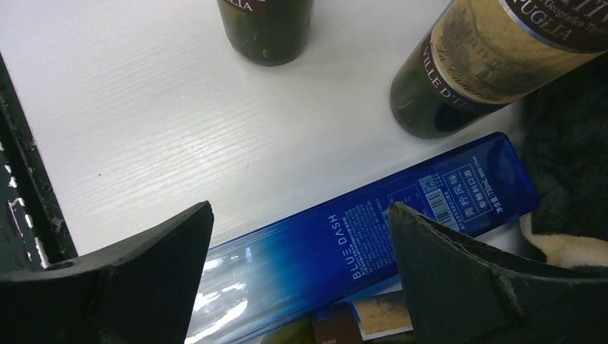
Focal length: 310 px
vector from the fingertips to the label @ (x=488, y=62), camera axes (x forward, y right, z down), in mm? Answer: (8, 97, -73)
